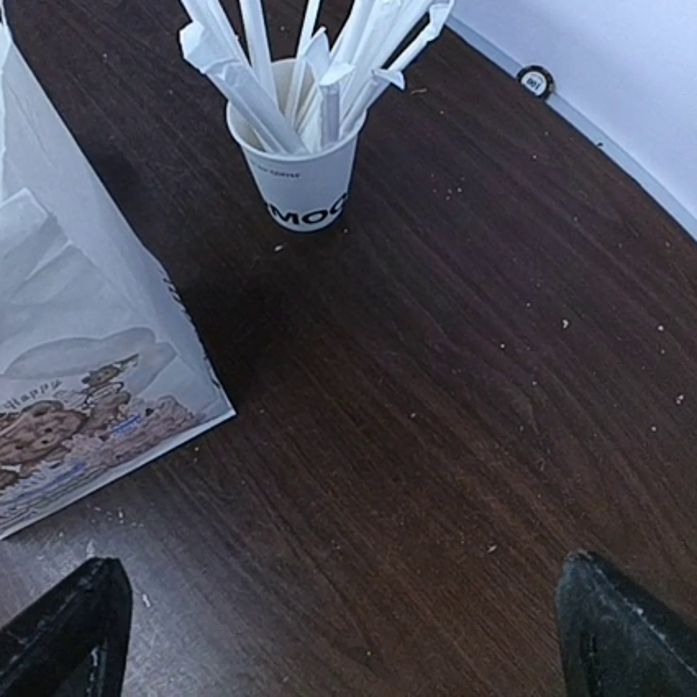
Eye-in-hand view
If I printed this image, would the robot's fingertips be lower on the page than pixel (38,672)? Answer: no
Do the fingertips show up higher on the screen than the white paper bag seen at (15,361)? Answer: no
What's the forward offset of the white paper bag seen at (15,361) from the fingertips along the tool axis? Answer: approx. 0.088 m
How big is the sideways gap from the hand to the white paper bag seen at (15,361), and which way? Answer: left: 0.115 m
